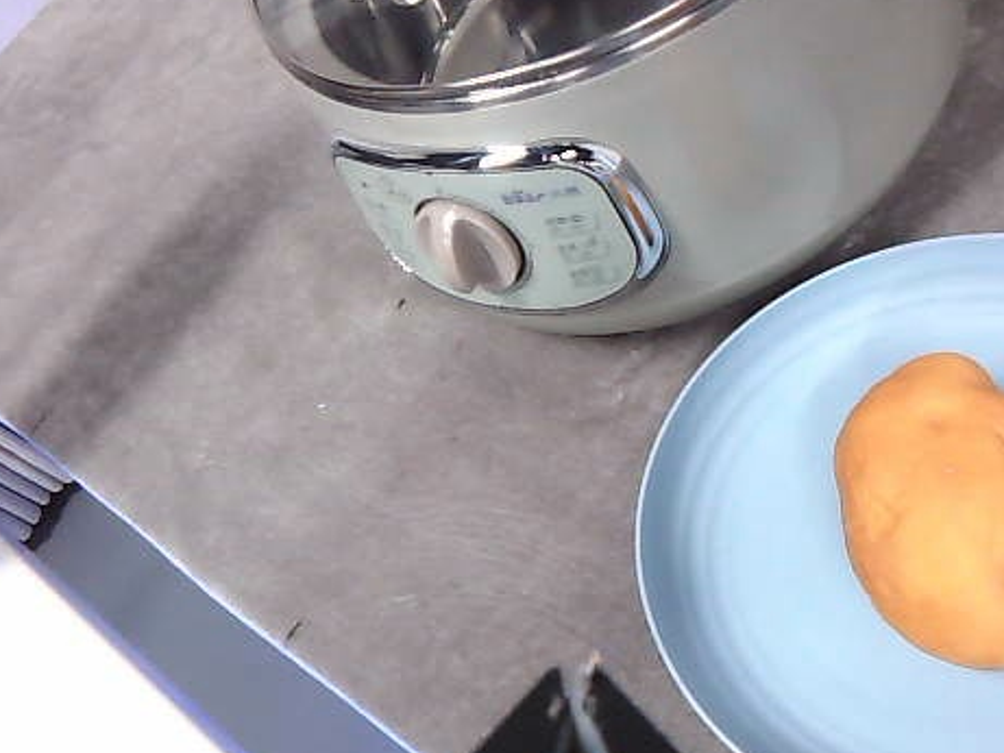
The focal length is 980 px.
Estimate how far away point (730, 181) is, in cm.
31.2
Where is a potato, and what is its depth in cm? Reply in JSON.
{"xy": [959, 508], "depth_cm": 26.0}
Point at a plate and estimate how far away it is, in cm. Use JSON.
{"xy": [778, 571], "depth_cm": 33.0}
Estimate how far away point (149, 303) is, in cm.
52.3
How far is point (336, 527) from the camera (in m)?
0.412
